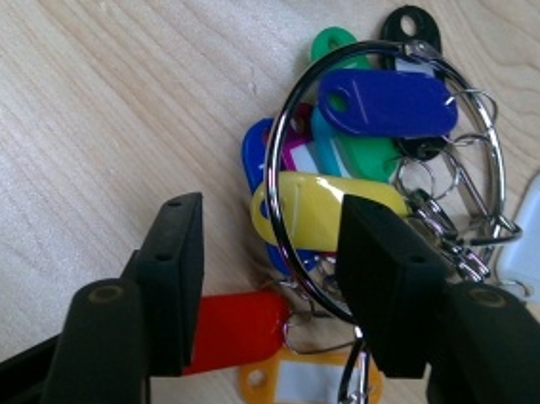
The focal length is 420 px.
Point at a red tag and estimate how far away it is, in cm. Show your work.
Pixel: (243, 317)
Edge pixels: (231, 293), (238, 364)
Size in pixels = sqrt((238 - 231)^2 + (364 - 293)^2) = 71 px
True size: about 2.2 cm
Depth = focal length * true size / size in pixels = 420 * 2.2 / 71 = 13.0 cm
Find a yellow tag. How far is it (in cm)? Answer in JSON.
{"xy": [313, 193], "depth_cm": 11.6}
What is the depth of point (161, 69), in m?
0.12
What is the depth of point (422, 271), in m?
0.07
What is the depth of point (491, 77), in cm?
13.7
